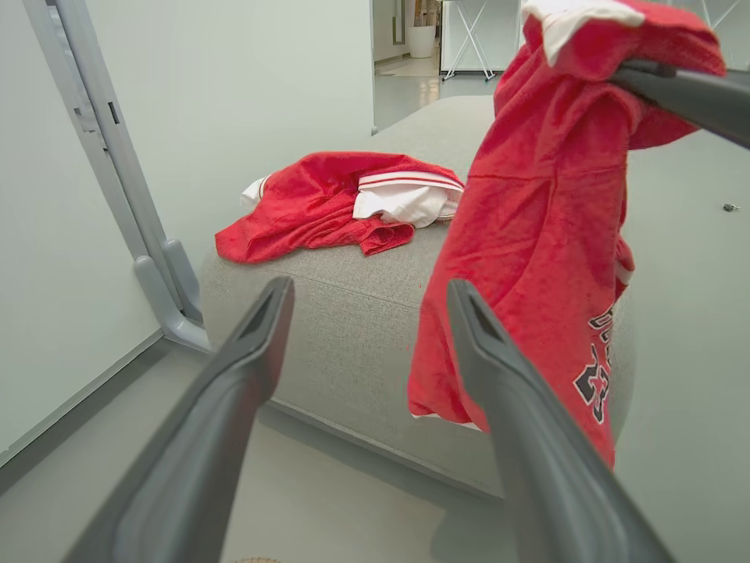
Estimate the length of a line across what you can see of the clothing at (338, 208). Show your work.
True size ~ 11.5 cm
Edge pixels: (335, 152), (341, 244)
Apparent size = sqrt((341 - 335)**2 + (244 - 152)**2) = 92 px
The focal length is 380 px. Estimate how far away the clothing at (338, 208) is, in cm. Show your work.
Distance from the camera = focal length * true size / apparent size = 380 * 11.5 / 92 = 47.5 cm
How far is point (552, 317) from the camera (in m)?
0.183
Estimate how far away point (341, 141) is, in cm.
123.3
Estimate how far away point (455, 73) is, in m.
3.606
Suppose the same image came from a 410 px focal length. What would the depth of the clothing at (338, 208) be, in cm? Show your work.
Distance from the camera = focal length * true size / apparent size = 410 * 11.5 / 92 = 51.2 cm
